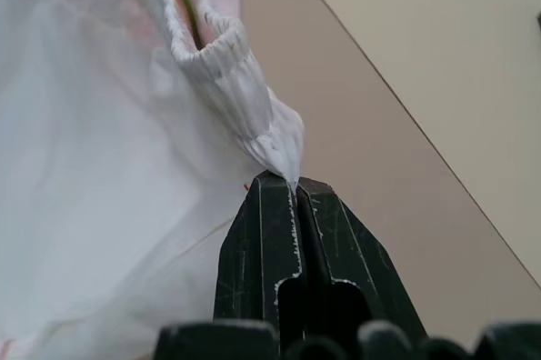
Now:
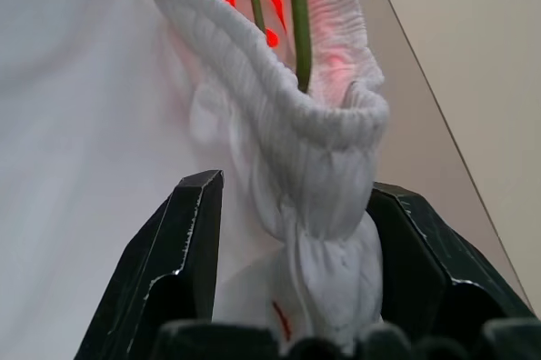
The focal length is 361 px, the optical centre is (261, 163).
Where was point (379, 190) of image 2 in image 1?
on the gripper
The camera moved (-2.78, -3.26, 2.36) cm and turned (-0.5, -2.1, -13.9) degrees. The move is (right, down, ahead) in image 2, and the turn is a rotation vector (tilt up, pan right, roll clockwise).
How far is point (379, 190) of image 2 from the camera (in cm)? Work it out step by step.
In image 1: it moves with the camera, so can't triangulate
Depth ≈ 7.4 cm
